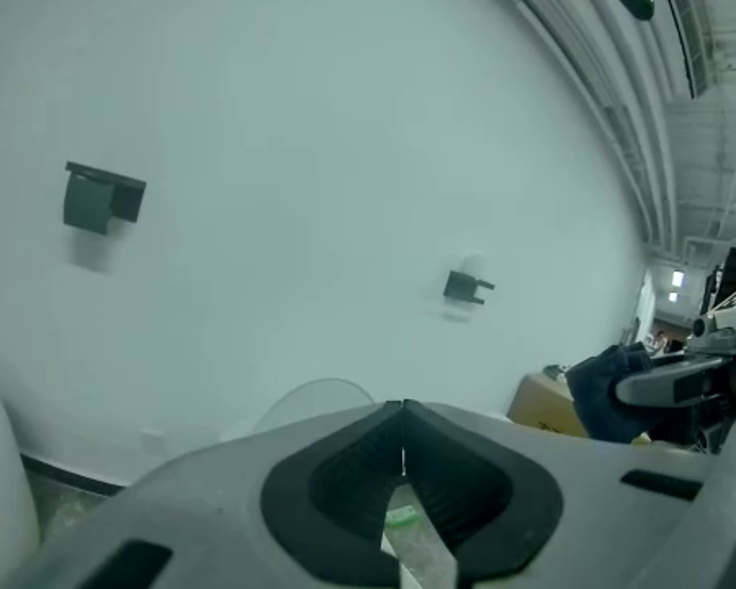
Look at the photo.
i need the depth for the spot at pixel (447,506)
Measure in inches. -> 3.0 in.
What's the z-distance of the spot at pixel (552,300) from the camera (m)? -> 1.259 m.
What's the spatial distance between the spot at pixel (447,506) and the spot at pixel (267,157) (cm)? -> 71.5 cm.
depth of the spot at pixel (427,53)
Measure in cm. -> 63.1 cm.
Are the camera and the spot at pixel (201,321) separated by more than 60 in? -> No.
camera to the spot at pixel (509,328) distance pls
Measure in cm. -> 112.8 cm.
